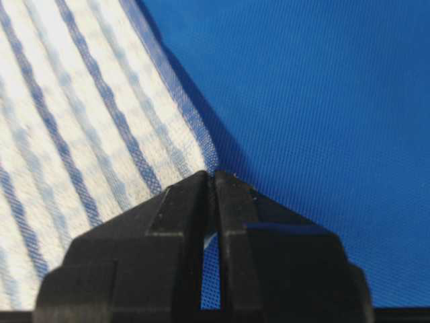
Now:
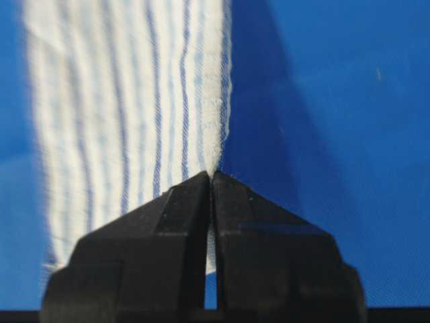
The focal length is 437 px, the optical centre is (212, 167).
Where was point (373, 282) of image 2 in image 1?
out of view
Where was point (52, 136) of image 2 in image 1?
out of view
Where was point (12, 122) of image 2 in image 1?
out of view
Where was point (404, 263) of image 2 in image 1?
out of view
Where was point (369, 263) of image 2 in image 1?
out of view
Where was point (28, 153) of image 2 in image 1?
out of view
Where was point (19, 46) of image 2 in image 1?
out of view
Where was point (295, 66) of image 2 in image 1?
out of view
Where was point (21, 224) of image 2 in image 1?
out of view
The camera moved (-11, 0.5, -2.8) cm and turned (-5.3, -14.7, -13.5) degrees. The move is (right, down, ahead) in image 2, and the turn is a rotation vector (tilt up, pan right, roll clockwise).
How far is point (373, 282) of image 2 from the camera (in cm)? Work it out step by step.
Same point in image 1: out of view, so can't triangulate
Depth ≈ 21.0 cm
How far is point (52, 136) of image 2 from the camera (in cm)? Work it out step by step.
Same point in image 1: out of view, so can't triangulate
Depth ≈ 25.1 cm
